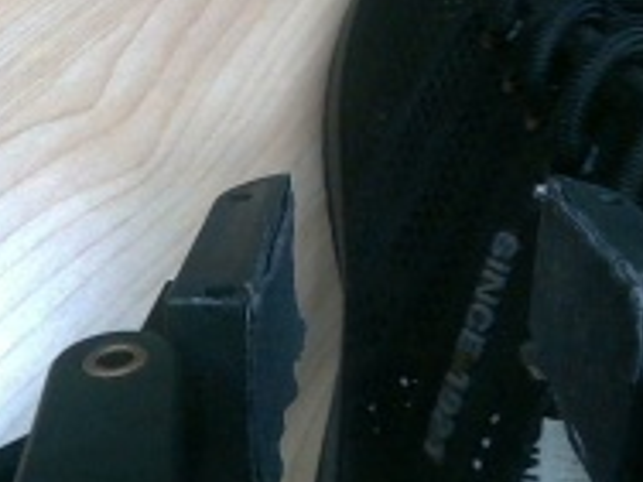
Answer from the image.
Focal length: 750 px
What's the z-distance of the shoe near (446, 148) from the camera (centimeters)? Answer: ~15.6 cm
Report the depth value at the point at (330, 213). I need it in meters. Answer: ~0.211 m
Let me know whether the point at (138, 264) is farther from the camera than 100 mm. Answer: Yes
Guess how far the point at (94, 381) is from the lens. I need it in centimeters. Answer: ~7.1 cm
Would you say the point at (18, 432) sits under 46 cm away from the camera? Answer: Yes
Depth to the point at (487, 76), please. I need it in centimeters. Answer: ~15.2 cm
